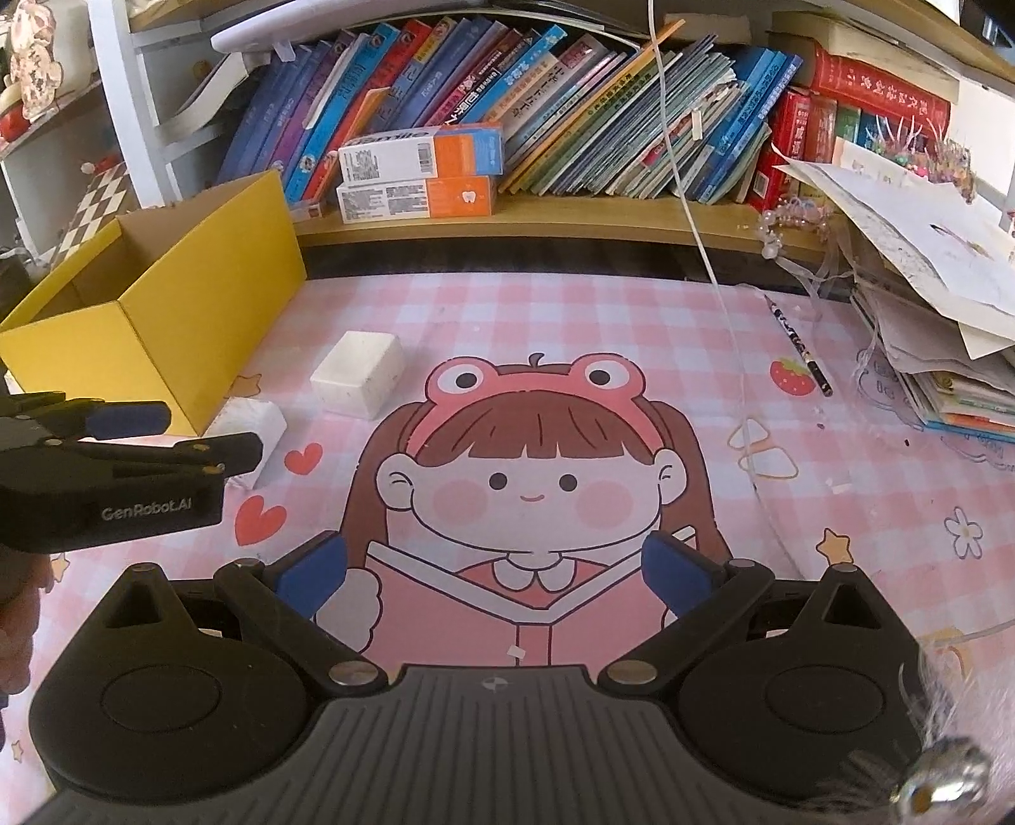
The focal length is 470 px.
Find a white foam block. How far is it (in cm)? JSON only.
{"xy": [357, 376], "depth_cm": 27.2}
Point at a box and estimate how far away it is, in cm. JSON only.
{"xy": [163, 304], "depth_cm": 23.9}
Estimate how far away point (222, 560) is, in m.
0.221
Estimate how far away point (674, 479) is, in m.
0.242
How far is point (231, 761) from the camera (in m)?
0.036
